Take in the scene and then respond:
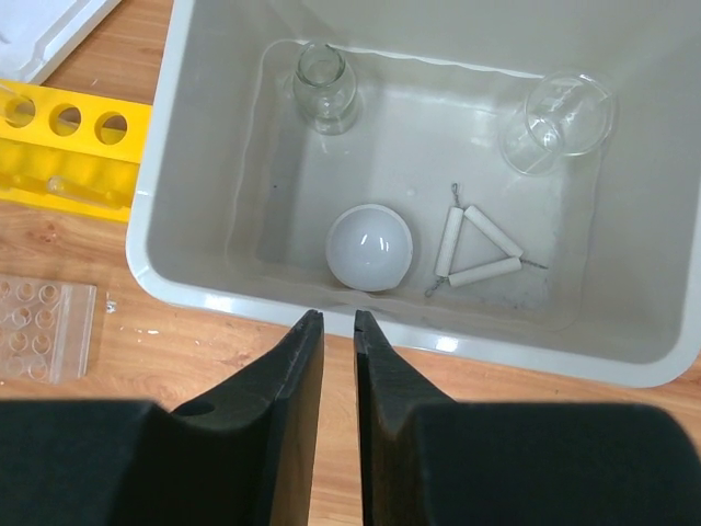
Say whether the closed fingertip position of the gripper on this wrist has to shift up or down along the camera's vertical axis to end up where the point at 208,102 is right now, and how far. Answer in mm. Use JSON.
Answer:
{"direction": "up", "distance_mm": 114}

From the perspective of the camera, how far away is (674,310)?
23.0cm

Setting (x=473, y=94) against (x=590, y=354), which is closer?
(x=590, y=354)

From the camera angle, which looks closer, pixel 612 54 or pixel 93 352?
pixel 612 54

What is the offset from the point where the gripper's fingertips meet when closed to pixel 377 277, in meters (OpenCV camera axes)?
(0.024, -0.008, 0.205)

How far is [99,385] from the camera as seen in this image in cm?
38.7

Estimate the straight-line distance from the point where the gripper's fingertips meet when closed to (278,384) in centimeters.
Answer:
6.3

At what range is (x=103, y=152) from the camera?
11.85 inches

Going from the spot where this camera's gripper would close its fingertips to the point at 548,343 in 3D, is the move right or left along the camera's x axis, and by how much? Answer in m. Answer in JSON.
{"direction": "right", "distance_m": 0.107}

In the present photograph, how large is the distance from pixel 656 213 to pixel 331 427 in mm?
270

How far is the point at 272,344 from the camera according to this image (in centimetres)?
38.0

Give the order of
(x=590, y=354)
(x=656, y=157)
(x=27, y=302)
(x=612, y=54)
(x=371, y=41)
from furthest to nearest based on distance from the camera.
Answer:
(x=27, y=302) → (x=371, y=41) → (x=612, y=54) → (x=656, y=157) → (x=590, y=354)

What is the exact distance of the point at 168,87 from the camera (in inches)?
9.61

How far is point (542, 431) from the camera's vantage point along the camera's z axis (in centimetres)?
3.3

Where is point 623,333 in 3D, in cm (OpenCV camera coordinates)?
(15.6, 4.0, 26.5)

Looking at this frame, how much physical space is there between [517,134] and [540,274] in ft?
0.360

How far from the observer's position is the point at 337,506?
1.210 ft

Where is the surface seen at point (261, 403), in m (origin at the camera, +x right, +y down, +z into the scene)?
(-0.014, 0.023, 0.076)

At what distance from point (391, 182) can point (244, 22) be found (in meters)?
0.156

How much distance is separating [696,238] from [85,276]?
42.4cm

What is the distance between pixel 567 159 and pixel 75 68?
419 millimetres

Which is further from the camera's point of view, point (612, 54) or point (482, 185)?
point (482, 185)

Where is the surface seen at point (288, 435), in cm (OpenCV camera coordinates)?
(-1.0, 2.9, 8.0)

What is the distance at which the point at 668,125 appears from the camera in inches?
10.12

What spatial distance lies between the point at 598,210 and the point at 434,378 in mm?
173

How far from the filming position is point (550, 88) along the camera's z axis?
31.6 cm

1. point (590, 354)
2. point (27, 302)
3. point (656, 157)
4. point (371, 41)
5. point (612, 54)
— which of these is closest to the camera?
point (590, 354)
